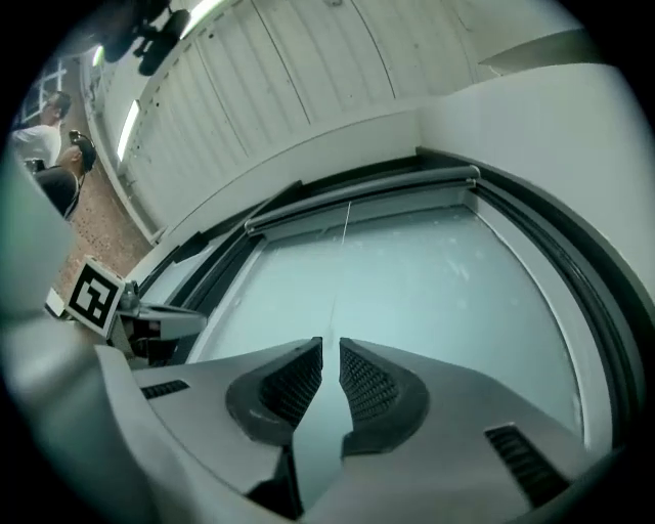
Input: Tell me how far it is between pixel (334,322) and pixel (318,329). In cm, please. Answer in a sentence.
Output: The straight-line distance between pixel (334,322) and pixel (318,329) is 2.9cm.
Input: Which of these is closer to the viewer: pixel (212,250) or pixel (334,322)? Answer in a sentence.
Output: Depth-wise, of pixel (212,250) and pixel (334,322), the nearer is pixel (334,322).
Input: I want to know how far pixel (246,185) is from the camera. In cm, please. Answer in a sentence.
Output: From the lens, pixel (246,185) is about 126.5cm away.
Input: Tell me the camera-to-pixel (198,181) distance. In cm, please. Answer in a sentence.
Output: The camera sees pixel (198,181) at a depth of 139.7cm.
